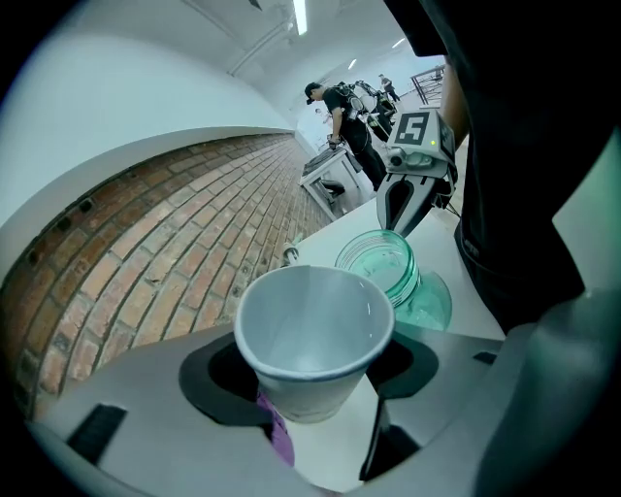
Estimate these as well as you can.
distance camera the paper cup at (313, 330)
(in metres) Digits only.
0.099
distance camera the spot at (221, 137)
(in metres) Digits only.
0.682
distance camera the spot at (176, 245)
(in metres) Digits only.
0.349
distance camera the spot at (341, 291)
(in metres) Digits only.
0.104
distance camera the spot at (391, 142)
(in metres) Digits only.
0.176
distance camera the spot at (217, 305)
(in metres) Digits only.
0.379
